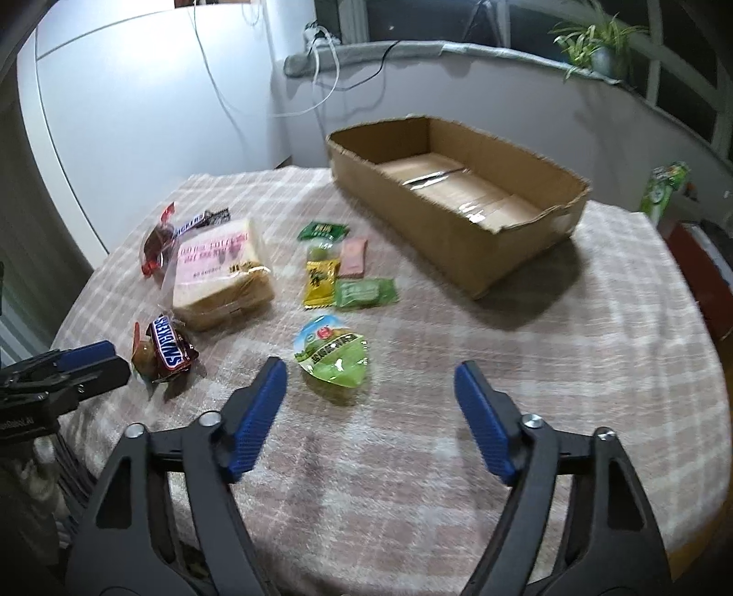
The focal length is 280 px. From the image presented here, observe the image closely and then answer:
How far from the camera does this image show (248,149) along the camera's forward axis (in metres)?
0.606

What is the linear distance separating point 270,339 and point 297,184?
24.0 centimetres

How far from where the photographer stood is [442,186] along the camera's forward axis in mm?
304

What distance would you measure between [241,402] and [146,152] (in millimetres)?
516

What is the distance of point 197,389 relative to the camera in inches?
6.21

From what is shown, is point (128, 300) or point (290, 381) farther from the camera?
point (128, 300)

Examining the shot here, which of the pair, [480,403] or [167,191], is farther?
[167,191]

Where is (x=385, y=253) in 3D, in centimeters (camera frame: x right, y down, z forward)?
(1.4, -3.0, 23.7)

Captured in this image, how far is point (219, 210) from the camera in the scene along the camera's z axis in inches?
12.86

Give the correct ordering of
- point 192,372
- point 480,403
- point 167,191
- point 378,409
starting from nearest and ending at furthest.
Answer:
point 480,403 → point 378,409 → point 192,372 → point 167,191

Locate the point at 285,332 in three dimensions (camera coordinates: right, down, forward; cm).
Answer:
(-5.7, 2.9, 18.8)

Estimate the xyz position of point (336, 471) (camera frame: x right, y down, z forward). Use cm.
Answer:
(-1.6, 9.4, 12.3)

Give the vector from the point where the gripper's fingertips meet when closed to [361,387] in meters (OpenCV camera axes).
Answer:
(-0.005, 0.020, 0.027)

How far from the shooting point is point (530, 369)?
0.494 ft

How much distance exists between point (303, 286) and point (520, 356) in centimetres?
16.6

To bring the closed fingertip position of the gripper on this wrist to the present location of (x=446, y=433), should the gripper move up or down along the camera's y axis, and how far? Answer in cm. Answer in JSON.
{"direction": "down", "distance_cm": 4.0}

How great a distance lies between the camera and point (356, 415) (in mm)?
145

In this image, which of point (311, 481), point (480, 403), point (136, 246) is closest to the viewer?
point (480, 403)

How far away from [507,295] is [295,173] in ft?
1.053

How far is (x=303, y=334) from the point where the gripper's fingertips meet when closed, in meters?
0.055

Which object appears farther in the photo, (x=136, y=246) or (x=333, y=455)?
(x=136, y=246)

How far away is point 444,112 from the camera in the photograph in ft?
1.903

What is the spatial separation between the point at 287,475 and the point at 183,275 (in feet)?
0.549

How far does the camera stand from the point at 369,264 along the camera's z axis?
0.754 feet

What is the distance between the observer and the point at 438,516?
0.101m

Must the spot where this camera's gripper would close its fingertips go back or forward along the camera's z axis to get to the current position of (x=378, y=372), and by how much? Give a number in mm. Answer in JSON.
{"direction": "forward", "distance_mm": 33}

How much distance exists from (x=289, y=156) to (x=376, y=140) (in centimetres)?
56.1
